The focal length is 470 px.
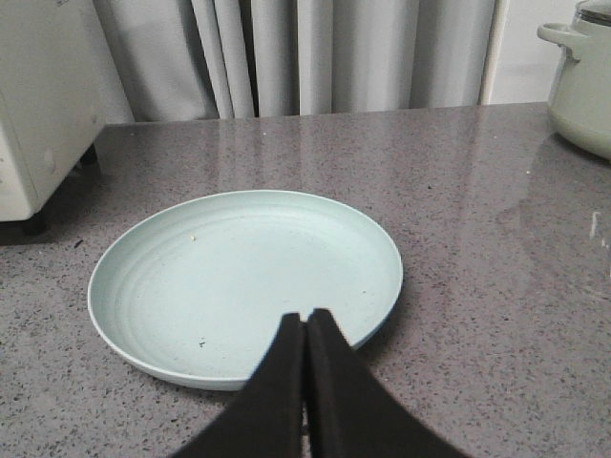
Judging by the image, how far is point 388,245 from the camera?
0.331m

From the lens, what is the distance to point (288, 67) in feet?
2.122

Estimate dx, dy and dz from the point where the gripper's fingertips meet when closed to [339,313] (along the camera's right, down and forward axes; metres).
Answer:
(0.019, 0.029, 0.185)

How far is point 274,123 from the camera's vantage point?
24.84 inches

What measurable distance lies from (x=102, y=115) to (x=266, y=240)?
0.279 metres

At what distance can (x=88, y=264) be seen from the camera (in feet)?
1.176

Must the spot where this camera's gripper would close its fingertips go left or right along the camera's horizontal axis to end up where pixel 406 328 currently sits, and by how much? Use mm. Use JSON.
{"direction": "right", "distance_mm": 60}

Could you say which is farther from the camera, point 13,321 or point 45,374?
point 13,321

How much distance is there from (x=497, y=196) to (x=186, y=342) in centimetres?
31.5

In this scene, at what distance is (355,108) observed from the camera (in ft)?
2.292

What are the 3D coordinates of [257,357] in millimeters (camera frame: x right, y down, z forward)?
(-30, 80, 271)

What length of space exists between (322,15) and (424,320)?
0.458 m

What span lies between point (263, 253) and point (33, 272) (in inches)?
6.68

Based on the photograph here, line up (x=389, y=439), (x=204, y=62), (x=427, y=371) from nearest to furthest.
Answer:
(x=389, y=439)
(x=427, y=371)
(x=204, y=62)

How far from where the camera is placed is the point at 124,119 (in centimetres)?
65.6

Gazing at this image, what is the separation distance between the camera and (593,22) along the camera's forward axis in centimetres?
47.6

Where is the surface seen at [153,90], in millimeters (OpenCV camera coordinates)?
(-218, -180, 656)

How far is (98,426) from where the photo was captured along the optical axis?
0.239 metres

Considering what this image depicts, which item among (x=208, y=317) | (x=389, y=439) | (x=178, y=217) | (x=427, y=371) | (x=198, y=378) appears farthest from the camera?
(x=178, y=217)

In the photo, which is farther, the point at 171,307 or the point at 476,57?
the point at 476,57

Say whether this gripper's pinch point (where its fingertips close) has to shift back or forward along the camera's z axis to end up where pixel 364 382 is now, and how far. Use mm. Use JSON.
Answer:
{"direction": "back", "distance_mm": 37}

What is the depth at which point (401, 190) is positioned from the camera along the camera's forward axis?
46.0 cm

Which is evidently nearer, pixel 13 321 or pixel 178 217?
pixel 13 321

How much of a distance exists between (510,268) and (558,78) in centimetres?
30.5

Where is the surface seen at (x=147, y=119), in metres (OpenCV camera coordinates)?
(-0.233, -0.143, 0.677)

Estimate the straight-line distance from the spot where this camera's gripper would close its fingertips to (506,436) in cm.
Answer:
16.7

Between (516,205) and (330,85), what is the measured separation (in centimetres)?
33.8
